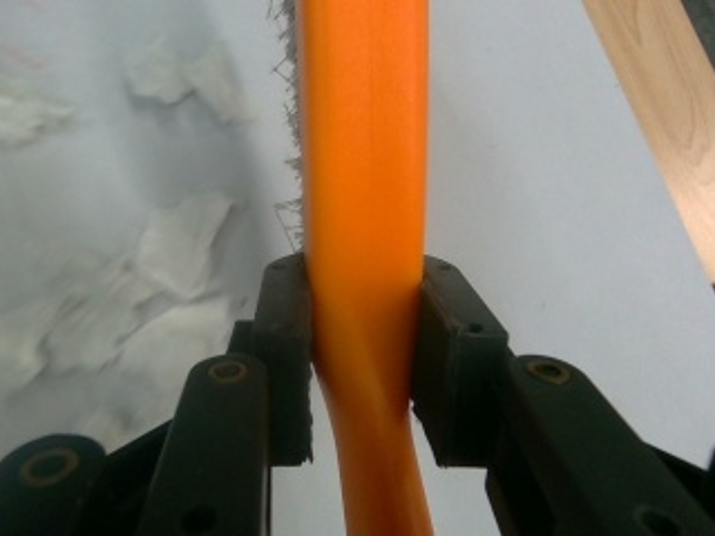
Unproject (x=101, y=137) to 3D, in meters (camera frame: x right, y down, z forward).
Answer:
(-0.105, -0.054, 0.190)

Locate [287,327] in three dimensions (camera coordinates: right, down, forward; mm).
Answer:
(-11, 9, 77)

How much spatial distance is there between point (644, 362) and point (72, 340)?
10.39 inches

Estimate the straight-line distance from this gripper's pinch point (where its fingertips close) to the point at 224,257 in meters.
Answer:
0.100

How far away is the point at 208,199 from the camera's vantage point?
19.9 cm

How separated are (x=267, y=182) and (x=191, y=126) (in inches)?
1.57

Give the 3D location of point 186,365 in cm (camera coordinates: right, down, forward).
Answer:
(-6.8, 3.8, 18.7)

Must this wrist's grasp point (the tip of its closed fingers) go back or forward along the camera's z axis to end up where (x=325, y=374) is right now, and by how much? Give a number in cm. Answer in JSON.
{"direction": "back", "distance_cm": 1.8}

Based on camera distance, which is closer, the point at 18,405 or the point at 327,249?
the point at 327,249

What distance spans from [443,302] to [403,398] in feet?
0.072

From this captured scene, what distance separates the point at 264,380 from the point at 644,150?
27.8 cm

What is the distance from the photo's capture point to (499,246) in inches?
9.40

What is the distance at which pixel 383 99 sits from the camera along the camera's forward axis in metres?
0.081

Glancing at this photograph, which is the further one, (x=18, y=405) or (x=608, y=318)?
(x=608, y=318)

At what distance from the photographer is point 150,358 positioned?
0.600 ft

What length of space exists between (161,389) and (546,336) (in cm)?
17.5

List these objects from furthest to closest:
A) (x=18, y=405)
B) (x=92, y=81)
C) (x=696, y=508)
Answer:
(x=92, y=81), (x=18, y=405), (x=696, y=508)

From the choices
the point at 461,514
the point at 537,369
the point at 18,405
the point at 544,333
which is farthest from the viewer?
the point at 544,333

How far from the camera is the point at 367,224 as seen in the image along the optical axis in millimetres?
86

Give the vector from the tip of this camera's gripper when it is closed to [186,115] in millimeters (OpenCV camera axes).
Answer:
(-72, -72, 88)

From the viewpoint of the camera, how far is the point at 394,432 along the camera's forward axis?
94 millimetres

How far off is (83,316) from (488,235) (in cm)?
18.0

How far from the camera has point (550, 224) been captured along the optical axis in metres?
0.250

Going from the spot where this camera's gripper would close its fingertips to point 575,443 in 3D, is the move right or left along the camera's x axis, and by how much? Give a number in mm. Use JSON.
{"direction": "right", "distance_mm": 27}

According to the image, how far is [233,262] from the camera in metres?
0.197

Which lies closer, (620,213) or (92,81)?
(92,81)

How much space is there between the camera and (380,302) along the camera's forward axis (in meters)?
0.089
